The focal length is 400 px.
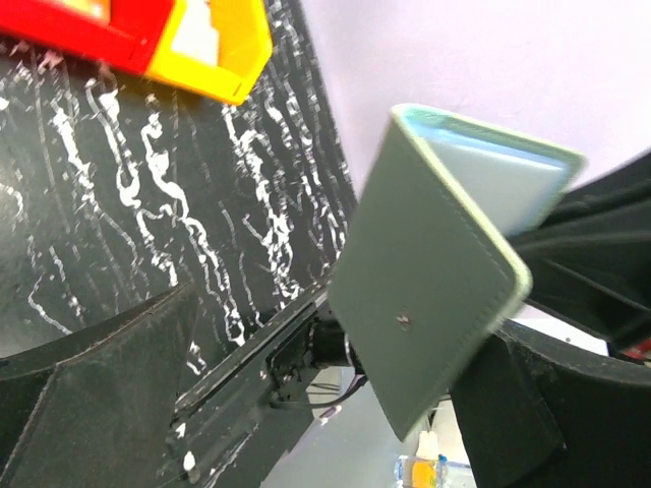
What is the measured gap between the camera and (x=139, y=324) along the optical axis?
0.102m

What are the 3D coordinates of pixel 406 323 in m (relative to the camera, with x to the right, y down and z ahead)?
(0.032, 0.028, 0.143)

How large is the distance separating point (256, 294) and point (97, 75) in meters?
0.259

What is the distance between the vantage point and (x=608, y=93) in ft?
1.724

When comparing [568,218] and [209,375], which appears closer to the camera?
[568,218]

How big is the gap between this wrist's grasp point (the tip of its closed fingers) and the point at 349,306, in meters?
0.038

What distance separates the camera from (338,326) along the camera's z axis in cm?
50.6

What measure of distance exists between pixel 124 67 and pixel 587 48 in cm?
56.6

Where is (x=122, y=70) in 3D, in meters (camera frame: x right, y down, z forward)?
(-0.170, -0.153, 0.342)

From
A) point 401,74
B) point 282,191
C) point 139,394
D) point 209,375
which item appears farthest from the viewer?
point 401,74

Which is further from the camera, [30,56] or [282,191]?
[282,191]

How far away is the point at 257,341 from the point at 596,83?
554 mm

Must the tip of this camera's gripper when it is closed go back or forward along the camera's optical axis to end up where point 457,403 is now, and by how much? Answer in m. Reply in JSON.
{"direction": "back", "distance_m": 0.026}

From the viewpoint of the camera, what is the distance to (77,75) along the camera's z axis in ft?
1.006

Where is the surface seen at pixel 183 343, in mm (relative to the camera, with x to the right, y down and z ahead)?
(-45, 32, 134)

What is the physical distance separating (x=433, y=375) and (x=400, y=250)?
44mm

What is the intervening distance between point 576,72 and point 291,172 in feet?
1.346

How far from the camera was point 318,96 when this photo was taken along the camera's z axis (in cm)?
65.3

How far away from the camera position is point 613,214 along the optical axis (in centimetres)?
15.7

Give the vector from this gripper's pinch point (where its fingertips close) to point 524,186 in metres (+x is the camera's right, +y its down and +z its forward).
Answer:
(0.082, -0.042, 0.004)

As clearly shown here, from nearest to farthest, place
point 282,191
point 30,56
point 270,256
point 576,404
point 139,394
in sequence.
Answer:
1. point 576,404
2. point 139,394
3. point 30,56
4. point 270,256
5. point 282,191

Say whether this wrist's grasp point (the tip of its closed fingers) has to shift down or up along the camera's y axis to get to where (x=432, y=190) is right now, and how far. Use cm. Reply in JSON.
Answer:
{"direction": "up", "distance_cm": 3.6}

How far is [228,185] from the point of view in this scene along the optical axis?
0.437m

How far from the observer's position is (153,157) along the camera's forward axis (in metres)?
0.357

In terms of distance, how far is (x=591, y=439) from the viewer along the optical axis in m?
0.064

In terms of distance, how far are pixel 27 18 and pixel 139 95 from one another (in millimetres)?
109

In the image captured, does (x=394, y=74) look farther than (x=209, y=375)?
Yes
